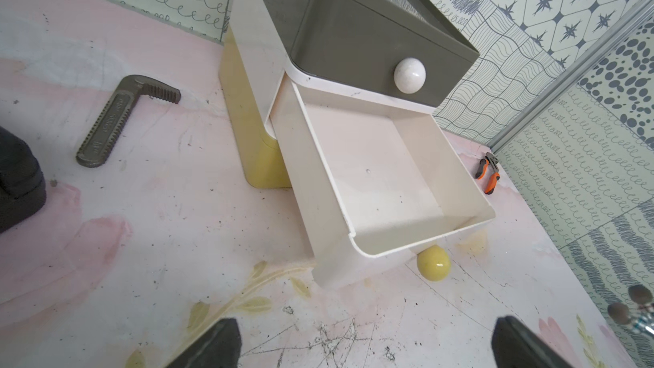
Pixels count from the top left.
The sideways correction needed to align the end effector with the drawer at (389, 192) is 25 mm to the right.
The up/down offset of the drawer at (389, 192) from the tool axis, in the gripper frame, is 57 mm down.
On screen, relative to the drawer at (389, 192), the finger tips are lower.
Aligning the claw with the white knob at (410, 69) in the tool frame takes 38 mm to the right and 63 mm up.
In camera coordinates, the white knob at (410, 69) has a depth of 236 mm.
